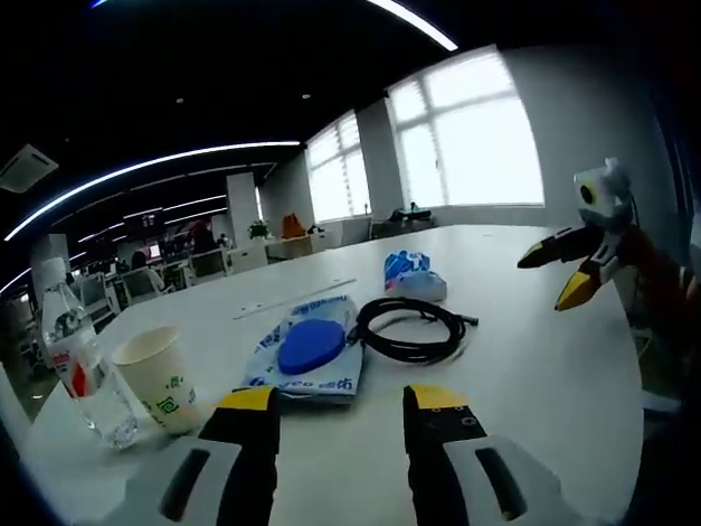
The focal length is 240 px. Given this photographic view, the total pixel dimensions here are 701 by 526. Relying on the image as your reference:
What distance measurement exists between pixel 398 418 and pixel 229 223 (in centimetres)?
564.9

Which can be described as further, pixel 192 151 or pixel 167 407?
pixel 192 151

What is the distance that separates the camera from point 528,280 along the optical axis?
14.48 inches

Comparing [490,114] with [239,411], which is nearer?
[239,411]

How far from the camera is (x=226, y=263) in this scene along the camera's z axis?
275.4 cm

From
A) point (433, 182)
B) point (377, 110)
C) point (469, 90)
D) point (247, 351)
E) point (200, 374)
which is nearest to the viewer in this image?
point (200, 374)

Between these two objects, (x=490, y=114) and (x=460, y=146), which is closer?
(x=490, y=114)

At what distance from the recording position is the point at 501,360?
18.4 centimetres

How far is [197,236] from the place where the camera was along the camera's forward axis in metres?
2.713

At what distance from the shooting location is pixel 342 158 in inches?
150.39

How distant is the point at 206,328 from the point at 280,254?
3.433 meters

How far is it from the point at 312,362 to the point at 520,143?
2299 mm

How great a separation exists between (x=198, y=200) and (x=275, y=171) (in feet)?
6.855

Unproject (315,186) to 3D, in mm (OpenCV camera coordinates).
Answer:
(-718, -1605, 4711)

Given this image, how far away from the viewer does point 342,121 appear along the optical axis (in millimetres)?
3614

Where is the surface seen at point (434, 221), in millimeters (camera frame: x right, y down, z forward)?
(959, -487, 2553)

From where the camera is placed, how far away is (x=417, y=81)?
7.195ft

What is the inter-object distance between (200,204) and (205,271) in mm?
3117

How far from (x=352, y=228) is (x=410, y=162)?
1.138 m

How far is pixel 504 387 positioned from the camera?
14.9 cm

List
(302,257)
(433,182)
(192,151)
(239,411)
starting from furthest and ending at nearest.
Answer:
(192,151) > (433,182) > (302,257) > (239,411)

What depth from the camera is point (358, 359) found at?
0.210 meters

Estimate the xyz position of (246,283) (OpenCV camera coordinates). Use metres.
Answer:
(-0.344, 0.066, 0.724)
